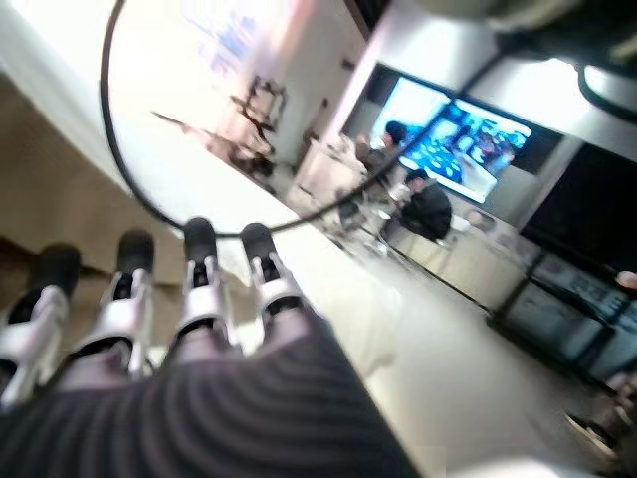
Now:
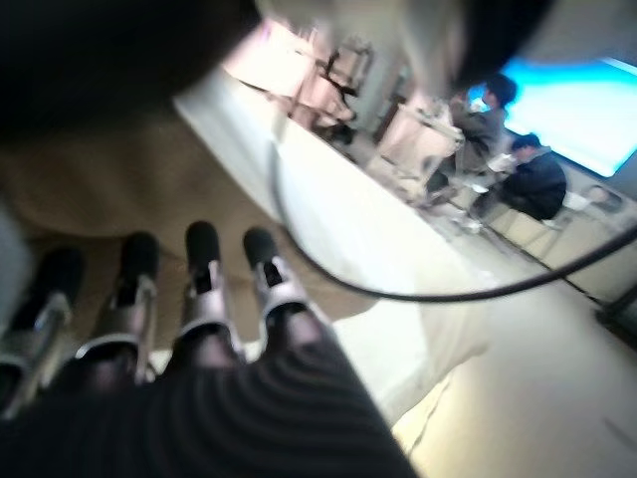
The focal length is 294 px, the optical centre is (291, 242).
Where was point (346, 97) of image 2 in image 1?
[264, 132]
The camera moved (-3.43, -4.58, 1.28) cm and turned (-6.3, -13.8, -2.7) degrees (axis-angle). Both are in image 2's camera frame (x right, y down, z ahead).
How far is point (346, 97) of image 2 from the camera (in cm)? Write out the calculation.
Same point in image 1: (264, 132)
Lens distortion: small
Without the rotation = (264, 132) rotated by (6.3, 13.8, 2.7) degrees = (342, 93)
Disparity in x = 342 - 346 = -4 px, too small to triangulate
Depth by eye ~ 298.7 cm
